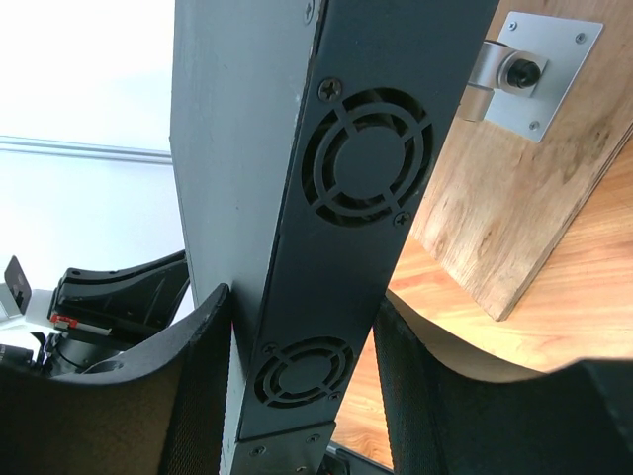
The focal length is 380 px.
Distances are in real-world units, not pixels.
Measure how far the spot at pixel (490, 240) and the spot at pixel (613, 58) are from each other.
Somewhere around 0.18 m.
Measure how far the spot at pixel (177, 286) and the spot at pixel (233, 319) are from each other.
Somewhere around 0.29 m.
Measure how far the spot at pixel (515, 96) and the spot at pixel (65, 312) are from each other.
Somewhere around 0.45 m.
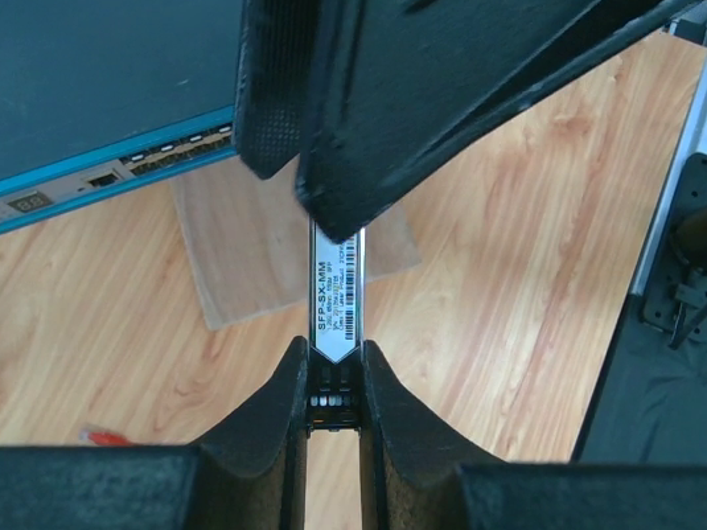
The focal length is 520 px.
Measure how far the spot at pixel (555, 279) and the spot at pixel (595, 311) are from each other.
Somewhere around 0.05 m.
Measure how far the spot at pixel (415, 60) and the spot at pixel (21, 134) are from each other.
Somewhere around 0.22 m.
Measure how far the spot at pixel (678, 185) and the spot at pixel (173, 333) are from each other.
Somewhere around 0.55 m.
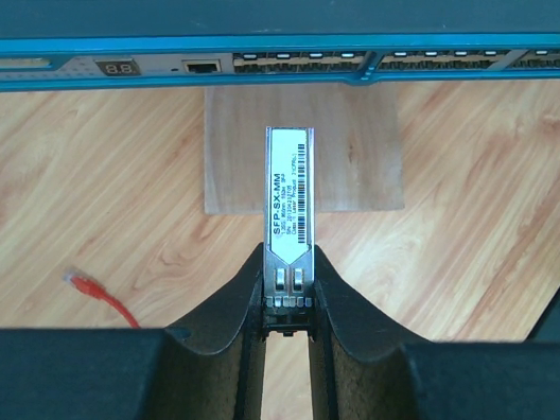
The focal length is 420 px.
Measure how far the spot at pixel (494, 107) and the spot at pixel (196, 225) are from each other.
Somewhere around 0.39 m.
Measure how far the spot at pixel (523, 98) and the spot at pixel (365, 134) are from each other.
Somewhere around 0.22 m.
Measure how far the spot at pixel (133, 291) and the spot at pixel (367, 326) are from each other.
Somewhere around 0.40 m.
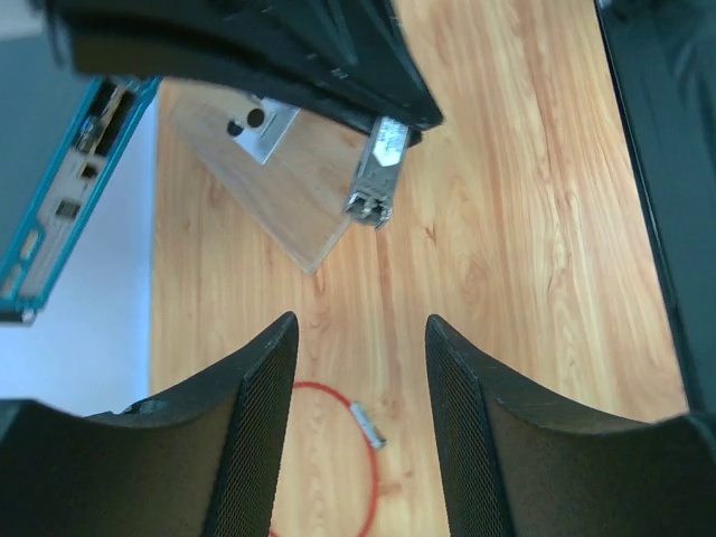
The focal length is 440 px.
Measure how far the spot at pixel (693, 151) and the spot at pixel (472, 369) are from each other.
Somewhere around 0.40 m.
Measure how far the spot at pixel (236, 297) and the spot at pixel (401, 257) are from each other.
Somewhere around 0.26 m.
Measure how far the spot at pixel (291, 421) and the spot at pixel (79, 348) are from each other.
Somewhere around 0.35 m.
